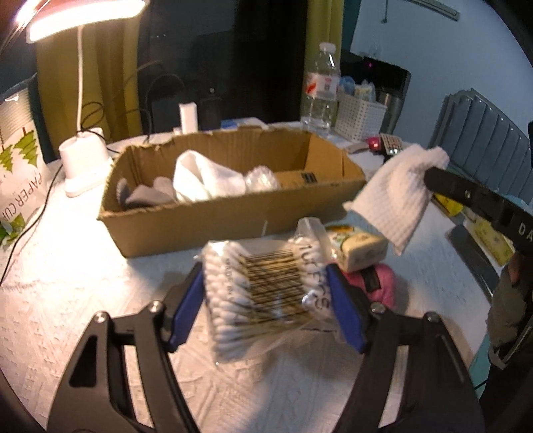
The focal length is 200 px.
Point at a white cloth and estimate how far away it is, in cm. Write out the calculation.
Location: (200, 179)
Opposite edges: (174, 172), (246, 186)
Apparent span = √((246 − 174)² + (186 − 172)²) = 73 px
Real span ≈ 7.5 cm
Depth = focal length × real span / apparent span = 200 × 7.5 / 73 = 20.5 cm
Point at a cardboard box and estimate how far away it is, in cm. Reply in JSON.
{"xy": [313, 160], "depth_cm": 29.0}
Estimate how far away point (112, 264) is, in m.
0.160
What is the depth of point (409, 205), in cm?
11.7
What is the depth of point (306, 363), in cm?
12.3
